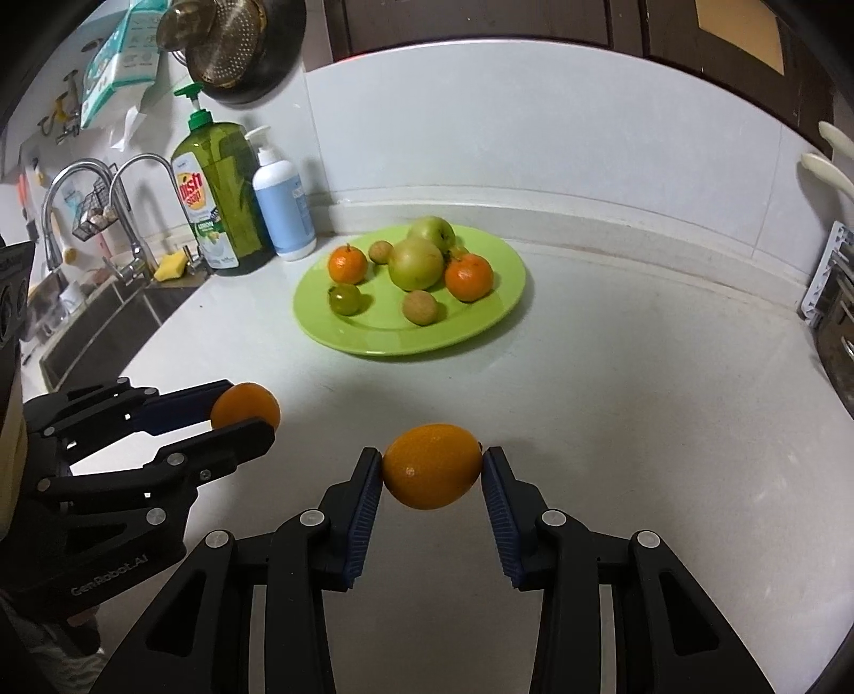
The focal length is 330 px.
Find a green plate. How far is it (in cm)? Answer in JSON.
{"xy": [378, 331], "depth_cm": 25.6}
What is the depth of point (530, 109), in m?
0.257
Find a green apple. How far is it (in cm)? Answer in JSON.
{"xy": [434, 230], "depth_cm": 30.1}
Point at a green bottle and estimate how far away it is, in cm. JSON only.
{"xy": [214, 165], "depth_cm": 27.7}
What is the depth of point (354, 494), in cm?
9.0
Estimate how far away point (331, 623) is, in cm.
12.5
